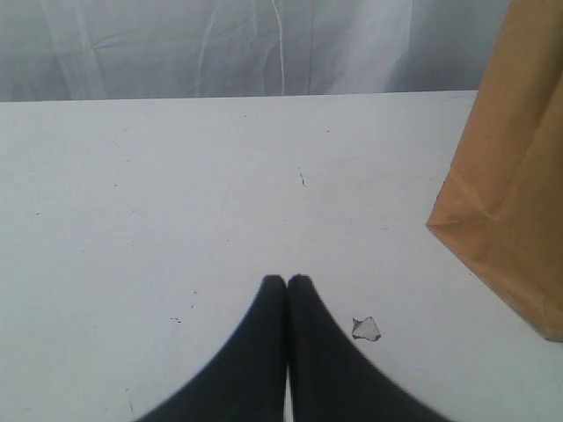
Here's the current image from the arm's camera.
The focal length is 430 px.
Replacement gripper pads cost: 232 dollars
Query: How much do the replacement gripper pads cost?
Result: 232 dollars
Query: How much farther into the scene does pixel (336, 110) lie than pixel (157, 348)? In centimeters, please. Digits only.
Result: 37.1
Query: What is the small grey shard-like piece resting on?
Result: It is resting on the pale, marked surface.
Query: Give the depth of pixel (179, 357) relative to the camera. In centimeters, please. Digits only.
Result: 29.7
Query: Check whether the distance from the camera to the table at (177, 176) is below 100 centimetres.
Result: Yes
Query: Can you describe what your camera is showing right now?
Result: I see a pale, scuffed flat surface with a small grey shard-like piece on it, a brown papery or cardboard-like object at the right, a greyish sheet behind, and dark gripper parts at the bottom.
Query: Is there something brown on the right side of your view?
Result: Yes, there is a brown object on the right side.
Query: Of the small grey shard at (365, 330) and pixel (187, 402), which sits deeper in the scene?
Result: small grey shard at (365, 330)
